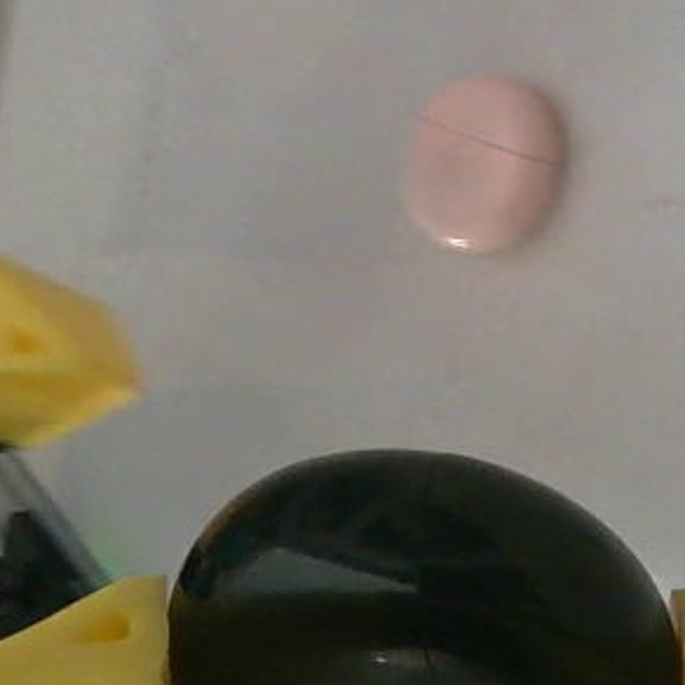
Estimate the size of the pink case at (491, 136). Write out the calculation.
Actual span ≈ 4.8 cm
Edges: (473, 251), (501, 75)
Span in pixels = sqrt((501 - 473)^2 + (251 - 75)^2) = 178 px
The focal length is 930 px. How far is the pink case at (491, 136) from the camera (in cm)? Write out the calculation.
Depth = focal length * actual span / span in pixels = 930 * 4.8 / 178 = 25.1 cm
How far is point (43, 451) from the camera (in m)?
0.493
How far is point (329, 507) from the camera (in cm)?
7.6
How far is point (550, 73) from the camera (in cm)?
25.5
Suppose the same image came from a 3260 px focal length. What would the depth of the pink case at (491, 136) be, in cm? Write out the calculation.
Depth = focal length * actual span / span in pixels = 3260 * 4.8 / 178 = 87.9 cm
